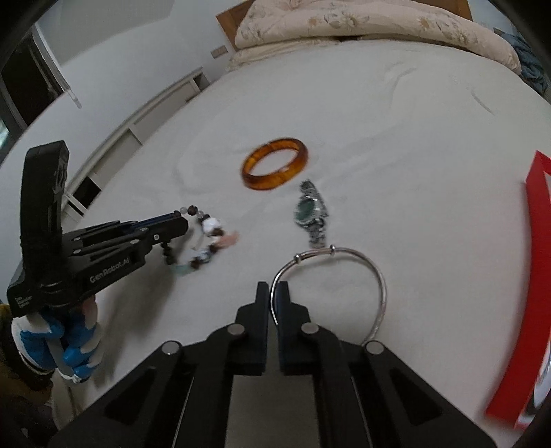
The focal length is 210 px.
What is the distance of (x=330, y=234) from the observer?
0.145 m

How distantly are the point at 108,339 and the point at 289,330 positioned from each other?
0.230 m

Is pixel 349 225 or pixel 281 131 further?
pixel 281 131

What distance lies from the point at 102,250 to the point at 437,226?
235 mm

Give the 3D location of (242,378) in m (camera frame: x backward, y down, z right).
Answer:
(-0.107, 0.090, -0.019)

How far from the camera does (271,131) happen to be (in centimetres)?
26.8

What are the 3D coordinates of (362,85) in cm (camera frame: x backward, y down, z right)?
(-27.9, -25.6, 15.5)

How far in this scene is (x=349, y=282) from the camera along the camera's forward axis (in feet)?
0.395

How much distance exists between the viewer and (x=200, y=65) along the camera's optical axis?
1402 millimetres

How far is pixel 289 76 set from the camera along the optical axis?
1.481 feet

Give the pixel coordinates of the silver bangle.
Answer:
(344,275)

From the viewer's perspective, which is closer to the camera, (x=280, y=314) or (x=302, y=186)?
(x=280, y=314)

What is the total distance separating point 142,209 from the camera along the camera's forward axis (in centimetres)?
29.3

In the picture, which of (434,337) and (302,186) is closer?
(434,337)

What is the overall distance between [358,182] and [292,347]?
0.454ft

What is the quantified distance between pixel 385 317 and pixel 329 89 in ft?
1.199

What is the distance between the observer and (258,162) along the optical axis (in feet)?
0.753

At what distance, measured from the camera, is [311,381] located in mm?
94
